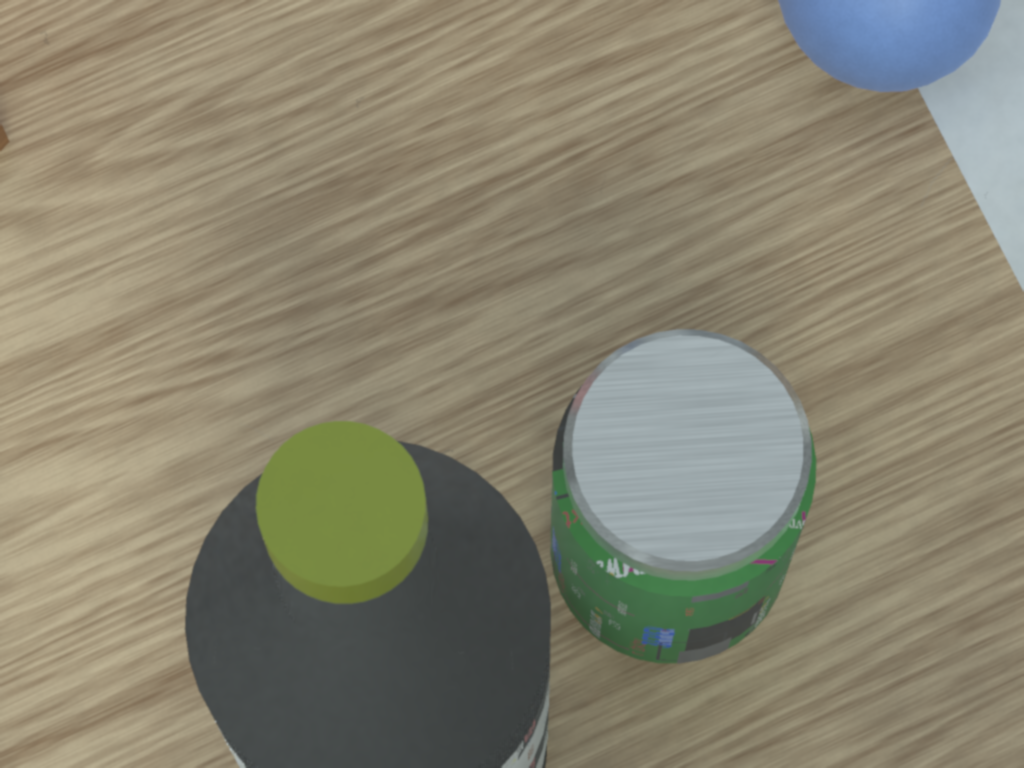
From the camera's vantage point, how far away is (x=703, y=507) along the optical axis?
84.4cm

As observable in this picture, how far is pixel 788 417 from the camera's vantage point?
2.784 feet

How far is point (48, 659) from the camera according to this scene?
3.145ft

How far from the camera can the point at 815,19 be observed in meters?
0.953

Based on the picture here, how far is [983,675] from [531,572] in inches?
8.89

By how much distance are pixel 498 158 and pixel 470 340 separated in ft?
0.165

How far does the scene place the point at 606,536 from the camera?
0.844m

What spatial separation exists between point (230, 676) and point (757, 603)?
193 millimetres

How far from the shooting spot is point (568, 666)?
0.957 m

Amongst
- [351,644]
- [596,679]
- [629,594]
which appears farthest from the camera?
[596,679]

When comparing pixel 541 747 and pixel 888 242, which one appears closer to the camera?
pixel 541 747

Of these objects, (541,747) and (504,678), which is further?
(541,747)

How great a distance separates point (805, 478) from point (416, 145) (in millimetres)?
191

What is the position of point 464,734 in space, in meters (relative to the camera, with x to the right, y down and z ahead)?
(-0.010, 0.071, 0.755)

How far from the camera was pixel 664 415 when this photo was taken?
0.849m

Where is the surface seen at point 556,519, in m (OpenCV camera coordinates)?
(0.011, 0.032, 0.885)

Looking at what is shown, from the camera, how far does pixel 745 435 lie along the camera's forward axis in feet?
2.781

